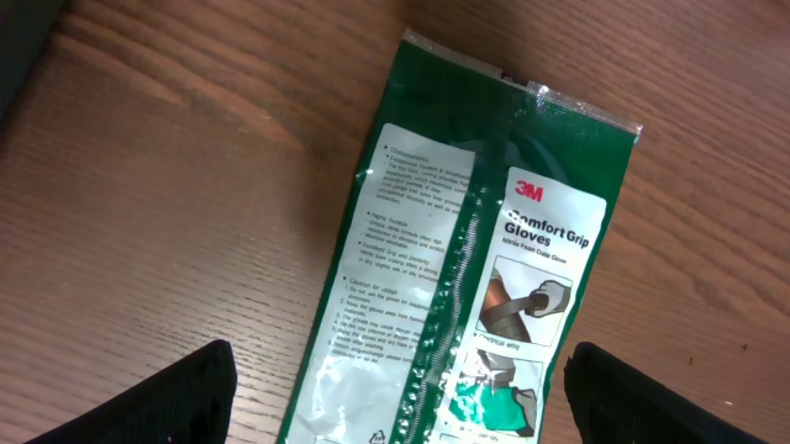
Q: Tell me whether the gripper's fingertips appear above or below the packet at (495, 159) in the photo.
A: Below
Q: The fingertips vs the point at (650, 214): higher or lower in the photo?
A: Lower
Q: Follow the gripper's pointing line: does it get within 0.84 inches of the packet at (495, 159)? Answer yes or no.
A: No
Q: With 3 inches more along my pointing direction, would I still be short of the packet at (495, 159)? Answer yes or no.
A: Yes
